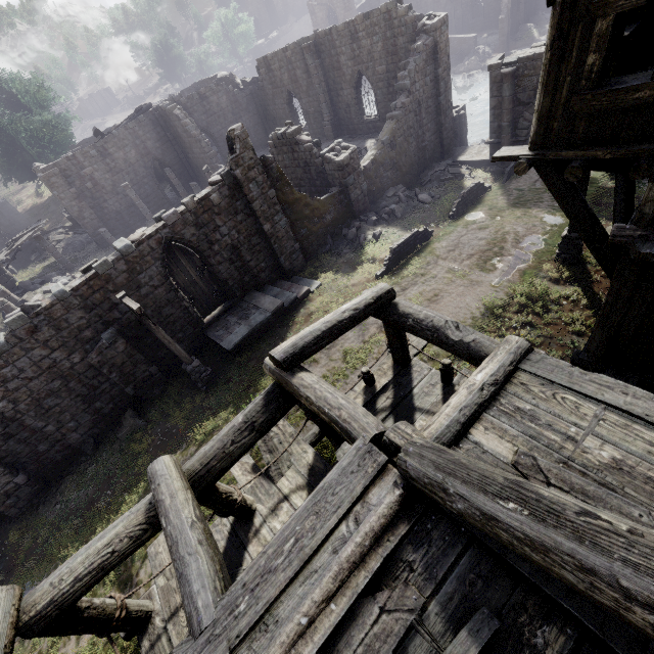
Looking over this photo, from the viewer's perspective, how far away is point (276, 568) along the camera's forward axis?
292cm

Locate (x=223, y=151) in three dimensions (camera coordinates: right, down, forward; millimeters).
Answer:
(-10110, -17083, 31875)

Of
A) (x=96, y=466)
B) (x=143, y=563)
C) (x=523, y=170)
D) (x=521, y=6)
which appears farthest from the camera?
(x=521, y=6)

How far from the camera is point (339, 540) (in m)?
2.92

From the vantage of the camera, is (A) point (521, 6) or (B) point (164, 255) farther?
(A) point (521, 6)

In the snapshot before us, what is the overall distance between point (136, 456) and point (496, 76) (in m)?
24.5

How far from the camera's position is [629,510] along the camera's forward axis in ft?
8.63

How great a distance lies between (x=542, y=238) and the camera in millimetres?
13461

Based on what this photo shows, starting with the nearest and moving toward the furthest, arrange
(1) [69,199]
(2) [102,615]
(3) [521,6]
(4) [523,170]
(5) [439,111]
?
(2) [102,615] < (4) [523,170] < (5) [439,111] < (1) [69,199] < (3) [521,6]

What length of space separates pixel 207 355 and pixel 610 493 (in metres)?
14.3

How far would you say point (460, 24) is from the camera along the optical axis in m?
48.8

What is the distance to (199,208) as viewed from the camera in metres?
13.0

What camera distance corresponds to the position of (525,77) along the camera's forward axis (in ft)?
54.3

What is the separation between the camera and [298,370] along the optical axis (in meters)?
4.77

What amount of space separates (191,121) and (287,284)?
726 inches

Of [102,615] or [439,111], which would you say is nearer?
[102,615]

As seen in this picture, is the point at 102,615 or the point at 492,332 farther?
the point at 492,332

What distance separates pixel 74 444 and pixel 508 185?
2371 centimetres

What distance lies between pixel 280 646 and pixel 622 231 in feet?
20.5

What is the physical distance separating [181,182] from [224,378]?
80.8ft

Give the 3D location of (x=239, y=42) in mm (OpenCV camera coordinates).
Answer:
(-18987, -61847, 71062)

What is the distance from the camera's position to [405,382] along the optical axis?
7.52 metres

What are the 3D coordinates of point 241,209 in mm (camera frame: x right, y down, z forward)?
(-3733, -5118, 14305)
